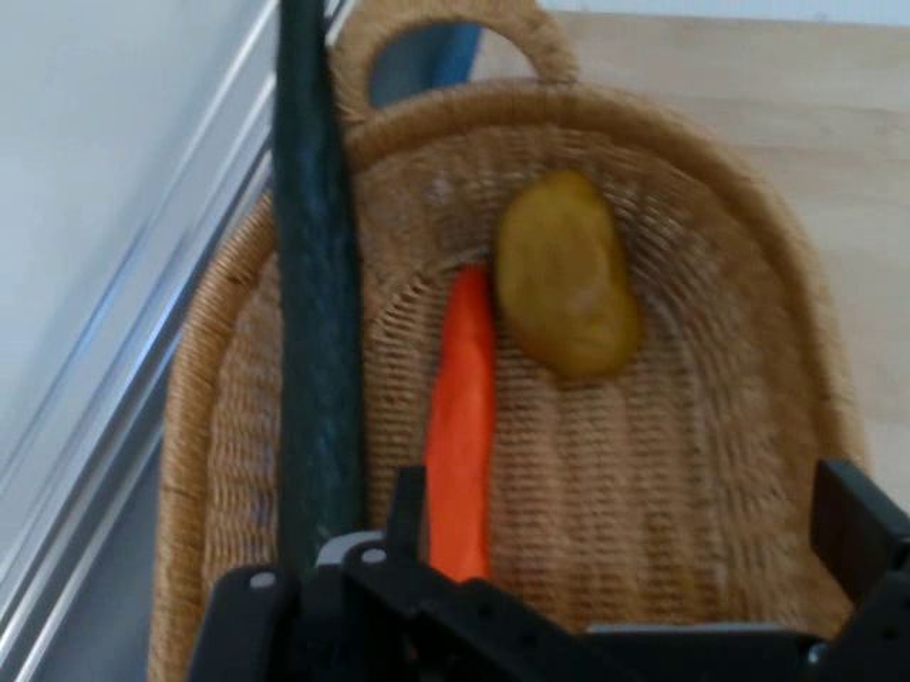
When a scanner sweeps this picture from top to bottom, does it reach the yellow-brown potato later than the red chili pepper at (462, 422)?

no

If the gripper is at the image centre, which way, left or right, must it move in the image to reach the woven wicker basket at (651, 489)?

right

